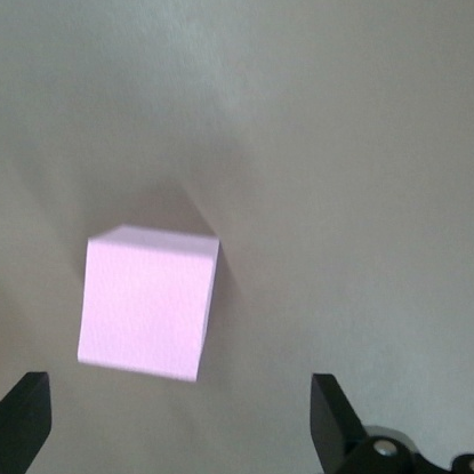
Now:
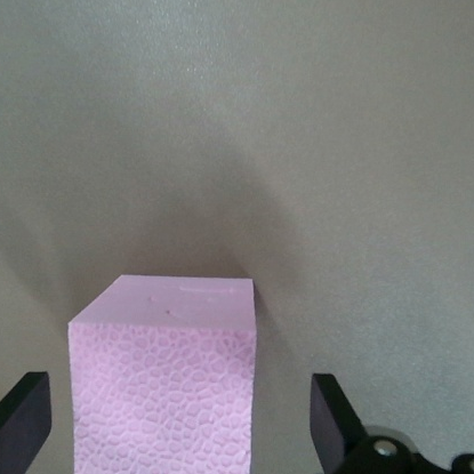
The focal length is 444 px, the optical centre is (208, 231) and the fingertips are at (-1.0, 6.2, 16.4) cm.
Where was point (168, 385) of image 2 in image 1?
[151, 291]
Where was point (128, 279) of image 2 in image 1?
[128, 228]
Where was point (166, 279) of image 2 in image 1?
[155, 232]
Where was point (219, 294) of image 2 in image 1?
[193, 243]
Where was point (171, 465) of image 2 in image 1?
[146, 348]
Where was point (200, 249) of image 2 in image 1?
[183, 213]
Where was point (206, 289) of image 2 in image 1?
[184, 240]
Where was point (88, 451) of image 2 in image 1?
[90, 333]
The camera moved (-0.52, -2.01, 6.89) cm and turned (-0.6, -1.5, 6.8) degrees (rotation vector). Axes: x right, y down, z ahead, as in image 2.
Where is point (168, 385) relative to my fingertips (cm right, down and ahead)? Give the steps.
Match in image 1: (151, 291)
Lens distortion: small
Without the rotation = (151, 291) rotated by (0.6, 1.5, -6.8) degrees = (170, 292)
Disparity in y = 292 - 385 = -93 px
Pixels from centre = 292 - 231 = 61 px
Depth = (focal length * move down - pixels from centre * move ahead) / disparity = (444 * (-2.01) - 61 * 6.89) / (-93) = (-892.44 - 420.29) / (-93) = -1312.73 / (-93) = 14.1 cm
Right of the camera = (x - centre x) * depth / focal length = (168 - 208) * 14.1 / 444 = -1.3 cm
Down from the camera = (y - centre y) * depth / focal length = (385 - 231) * 14.1 / 444 = 4.9 cm
Offset = (right, down, depth) - fingertips = (-1.3, 4.9, 14.1) - (-1.0, 6.2, 16.4) = (-0.3, -1.3, -2.3) cm
Between the fingers? maybe
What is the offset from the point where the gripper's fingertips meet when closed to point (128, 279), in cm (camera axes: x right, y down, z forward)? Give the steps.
Match in image 1: (128, 228)
Lens distortion: small
Without the rotation = (128, 228) rotated by (0.6, 1.5, -6.8) degrees = (140, 232)
Disparity in y = 232 - 279 = -47 px
Pixels from centre = 232 - 231 = 1 px
Depth = (focal length * move down - pixels from centre * move ahead) / disparity = (444 * (-2.01) - 1 * 6.89) / (-47) = (-892.44 - 6.89) / (-47) = -899.33 / (-47) = 19.1 cm
Right of the camera = (x - centre x) * depth / focal length = (128 - 208) * 19.1 / 444 = -3.4 cm
Down from the camera = (y - centre y) * depth / focal length = (279 - 231) * 19.1 / 444 = 2.1 cm
Offset = (right, down, depth) - fingertips = (-3.4, 2.1, 19.1) - (-1.0, 6.2, 16.4) = (-2.4, -4.1, 2.7) cm
Between the fingers? no
